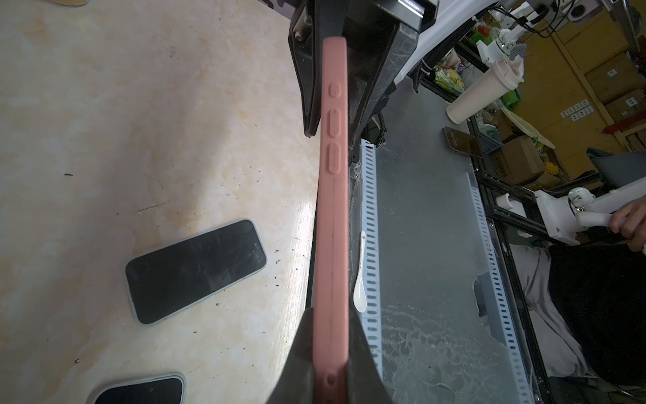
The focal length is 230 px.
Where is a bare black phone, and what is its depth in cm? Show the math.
Position in the image: (173, 276)
Edge pixels: (184, 240), (205, 298)
Apparent span = sqrt((205 - 184)^2 + (298 - 240)^2) = 62 px
True span ≈ 7.2 cm
Distance = focal length * true span / apparent span = 230 * 7.2 / 62 = 26.7 cm
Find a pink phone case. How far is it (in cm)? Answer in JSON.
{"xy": [330, 275], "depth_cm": 7.2}
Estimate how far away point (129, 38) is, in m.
0.363
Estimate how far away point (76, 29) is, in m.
0.332
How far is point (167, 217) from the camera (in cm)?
29.6
